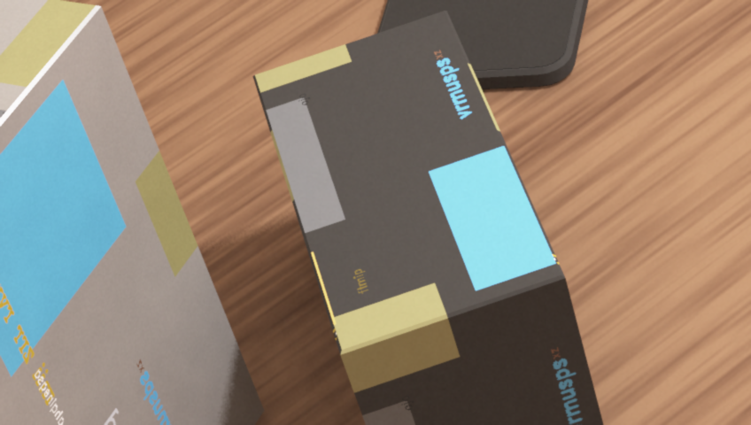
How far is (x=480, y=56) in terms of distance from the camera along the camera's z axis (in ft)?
2.553

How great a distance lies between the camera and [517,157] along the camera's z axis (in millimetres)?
748

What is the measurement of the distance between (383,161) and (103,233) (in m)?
0.091

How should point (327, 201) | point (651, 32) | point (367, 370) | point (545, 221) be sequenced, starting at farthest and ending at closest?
point (651, 32), point (545, 221), point (327, 201), point (367, 370)

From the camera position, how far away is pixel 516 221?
2.039ft

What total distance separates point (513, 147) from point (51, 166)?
0.700ft

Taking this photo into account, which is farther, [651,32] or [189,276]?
[651,32]

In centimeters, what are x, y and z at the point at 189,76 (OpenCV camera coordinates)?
(-6.7, -4.9, 82.3)

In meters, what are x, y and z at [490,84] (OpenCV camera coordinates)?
(0.039, -0.043, 0.774)

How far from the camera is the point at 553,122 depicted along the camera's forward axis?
2.482 ft

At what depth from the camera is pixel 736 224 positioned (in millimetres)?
701

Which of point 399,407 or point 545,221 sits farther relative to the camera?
point 545,221

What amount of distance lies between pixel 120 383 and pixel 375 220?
0.273 feet

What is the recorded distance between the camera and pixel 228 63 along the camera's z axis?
0.823 m

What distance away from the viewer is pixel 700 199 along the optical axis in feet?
2.339

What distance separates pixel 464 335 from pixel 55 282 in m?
0.108

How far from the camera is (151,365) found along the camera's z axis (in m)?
0.634
